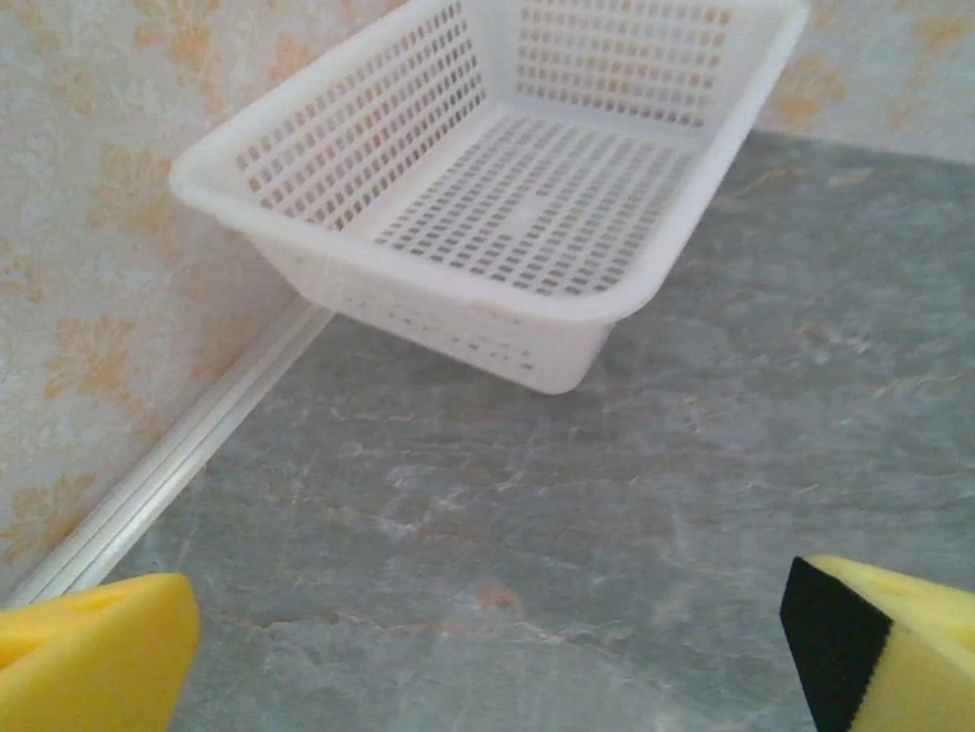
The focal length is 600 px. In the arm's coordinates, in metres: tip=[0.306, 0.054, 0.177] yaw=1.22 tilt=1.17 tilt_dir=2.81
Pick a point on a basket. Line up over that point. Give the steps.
Basket: pixel (482, 182)
Where the gripper would land: below the picture
Offset right in the picture ≈ -0.012 m
Offset up in the picture ≈ 0.373 m
Picture right, in the arm's axes = (cos(yaw), sin(yaw)) = (cos(1.22), sin(1.22)) = (0.344, 0.939)
Picture up, in the arm's axes = (-sin(yaw), cos(yaw)) = (-0.939, 0.344)
Move = offset right · picture right + offset up · picture up = -0.012 · (0.344, 0.939) + 0.373 · (-0.939, 0.344) = (-0.354, 0.117) m
Goal = tip + move = (0.306, 0.054) + (-0.354, 0.117) = (-0.048, 0.171) m
Length of the move = √((-0.354)² + 0.117²) = 0.373 m
Lined up before the move (within 0.02 m)? 0.373 ≥ 0.02, so no
